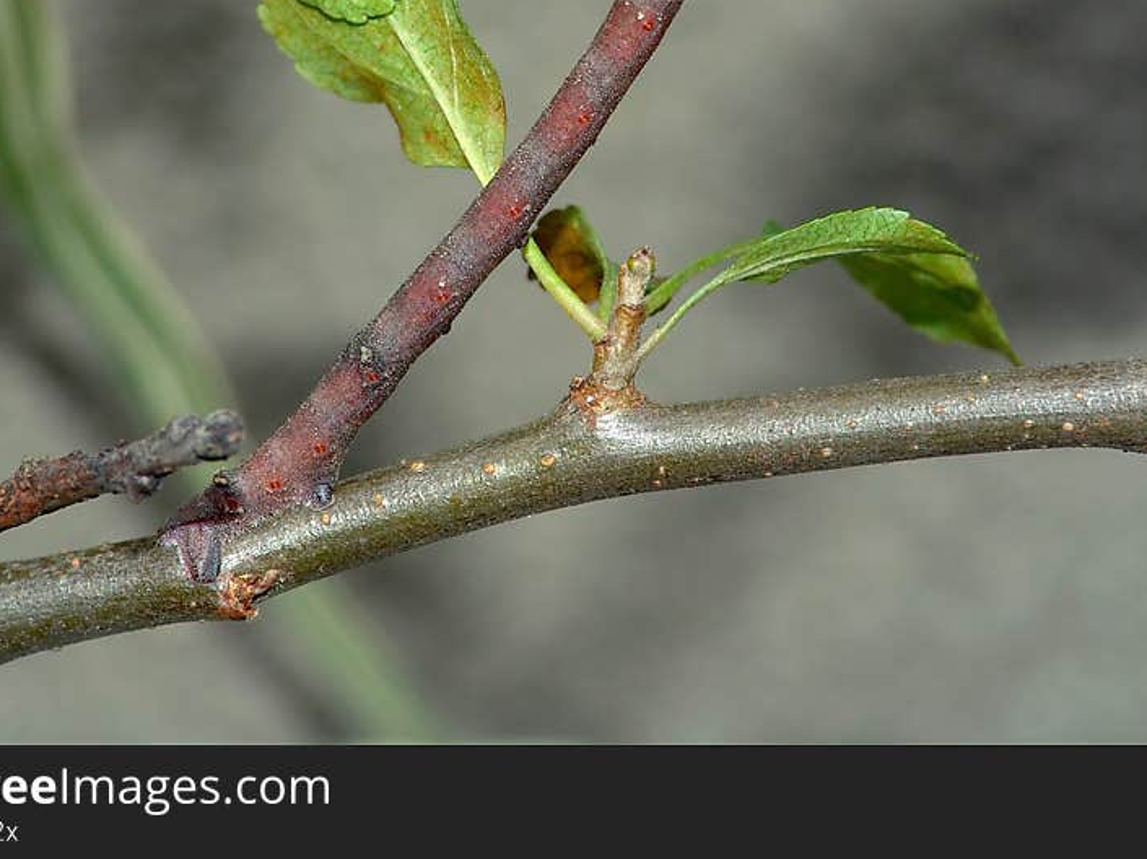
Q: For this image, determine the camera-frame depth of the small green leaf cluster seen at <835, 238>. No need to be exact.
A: Looks like 5 inches.
